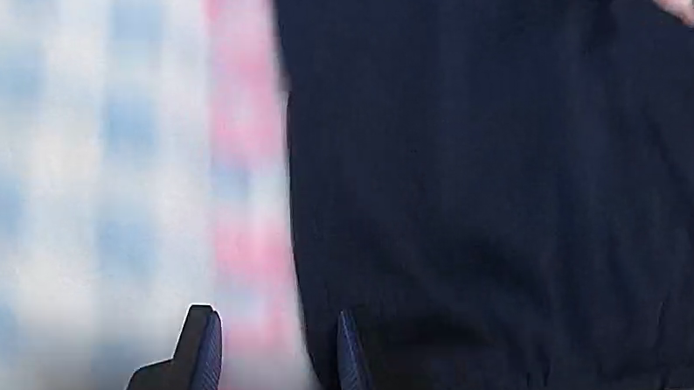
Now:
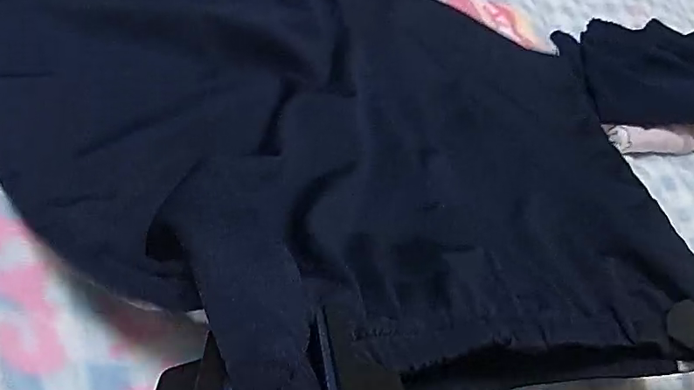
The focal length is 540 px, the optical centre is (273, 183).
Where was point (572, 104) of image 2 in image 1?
out of view
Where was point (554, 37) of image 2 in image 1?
out of view
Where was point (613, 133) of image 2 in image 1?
out of view
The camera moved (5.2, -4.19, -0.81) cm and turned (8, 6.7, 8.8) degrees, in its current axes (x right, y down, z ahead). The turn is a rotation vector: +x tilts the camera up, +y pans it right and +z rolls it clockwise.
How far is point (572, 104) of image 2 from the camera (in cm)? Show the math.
Match in image 1: out of view, so can't triangulate
Depth ≈ 32.9 cm
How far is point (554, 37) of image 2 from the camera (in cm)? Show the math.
Match in image 1: out of view, so can't triangulate
Depth ≈ 40.6 cm
